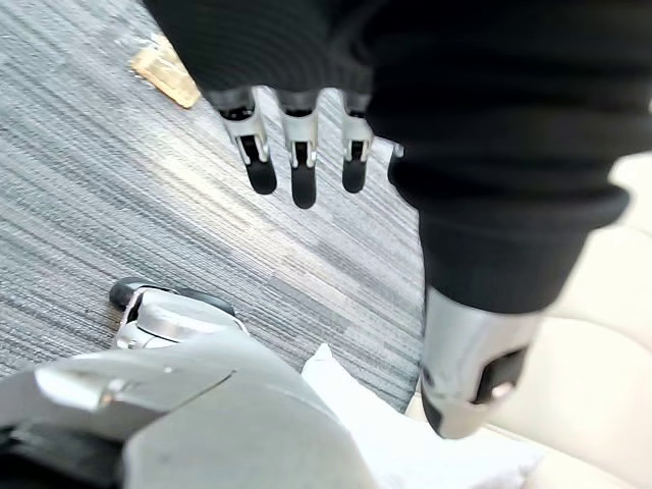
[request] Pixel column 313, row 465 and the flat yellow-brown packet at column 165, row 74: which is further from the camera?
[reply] The flat yellow-brown packet at column 165, row 74 is farther.
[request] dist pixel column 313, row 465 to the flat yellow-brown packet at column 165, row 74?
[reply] approx 71.6 centimetres
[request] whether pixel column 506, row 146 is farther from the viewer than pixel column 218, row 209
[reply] nope
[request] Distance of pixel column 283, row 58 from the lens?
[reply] 7.1 centimetres from the camera.
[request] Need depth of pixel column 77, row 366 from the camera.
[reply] 8.8 centimetres, roughly.
